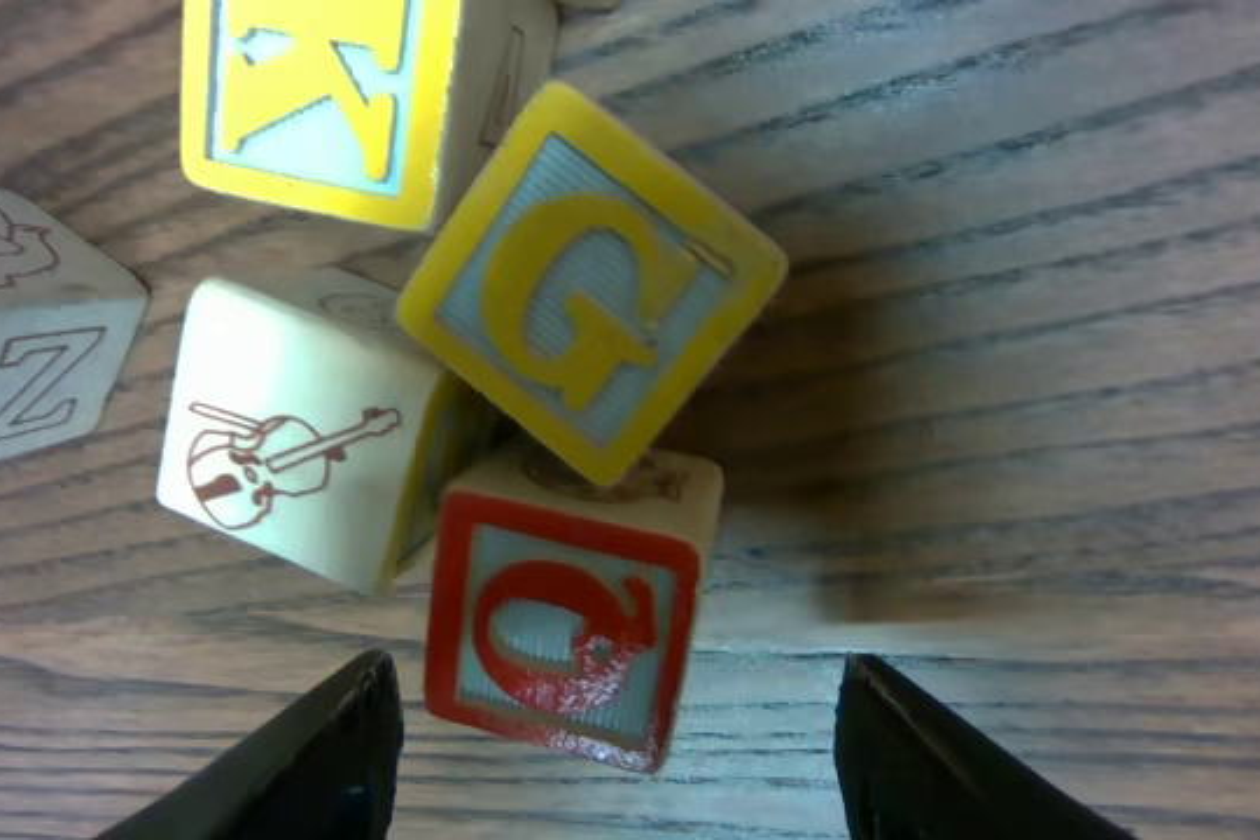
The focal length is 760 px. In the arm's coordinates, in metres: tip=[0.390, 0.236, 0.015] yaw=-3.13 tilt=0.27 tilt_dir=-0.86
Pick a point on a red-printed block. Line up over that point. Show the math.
Red-printed block: pixel (570, 556)
Spot straight below the gripper: (612, 694)
Gap right in the image: about -0.003 m
Gap up in the image: about 0.022 m
Image right, in the arm's axes = (cos(yaw), sin(yaw)) = (cos(-3.13), sin(-3.13)) = (-1.000, -0.012)
Image up, in the arm's axes = (-sin(yaw), cos(yaw)) = (0.012, -1.000)
Move = gap right * image right + gap up * image up = -0.003 * (-1.000, -0.012) + 0.022 * (0.012, -1.000) = (0.003, -0.022) m
Target = tip + move = (0.390, 0.236) + (0.003, -0.022) = (0.393, 0.214) m
Length of the move = sqrt(0.003^2 + (-0.022)^2) = 0.022 m
Already lined up (within 0.02 m)? 0.022 >= 0.02, so no
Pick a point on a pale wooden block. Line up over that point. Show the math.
Pale wooden block: pixel (5, 304)
Spot straight below the gripper: (612, 694)
Gap right in the image: about -0.079 m
Gap up in the image: about 0.048 m
Image right, in the arm's axes = (cos(yaw), sin(yaw)) = (cos(-3.13), sin(-3.13)) = (-1.000, -0.012)
Image up, in the arm's axes = (-sin(yaw), cos(yaw)) = (0.012, -1.000)
Move = gap right * image right + gap up * image up = -0.079 * (-1.000, -0.012) + 0.048 * (0.012, -1.000) = (0.080, -0.047) m
Target = tip + move = (0.390, 0.236) + (0.080, -0.047) = (0.470, 0.189) m
Length of the move = sqrt(0.080^2 + (-0.047)^2) = 0.093 m
Already lined up (within 0.02 m)? 0.093 >= 0.02, so no
